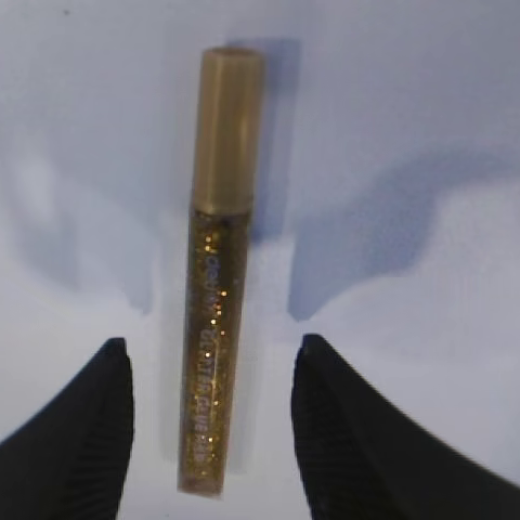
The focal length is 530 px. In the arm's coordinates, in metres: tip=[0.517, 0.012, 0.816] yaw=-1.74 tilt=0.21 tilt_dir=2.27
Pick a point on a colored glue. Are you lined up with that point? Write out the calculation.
Colored glue: at (215, 272)
Going straight down, the gripper lands at: (214, 329)
Error right in the picture: about 0.000 m
Error up in the picture: about 0.016 m
Picture right, in the arm's axes = (cos(yaw), sin(yaw)) = (cos(-1.74), sin(-1.74)) = (-0.168, -0.986)
Picture up, in the arm's axes = (-sin(yaw), cos(yaw)) = (0.986, -0.168)
Move = error right * picture right + error up * picture up = 0.000 * (-0.168, -0.986) + 0.016 * (0.986, -0.168) = (0.016, -0.003) m
New position = tip + move = (0.517, 0.012) + (0.016, -0.003) = (0.533, 0.009) m
Distance to move = sqrt(0.016^2 + (-0.003)^2) = 0.016 m
Lined up (within 0.02 m)? 0.016 < 0.02, so yes
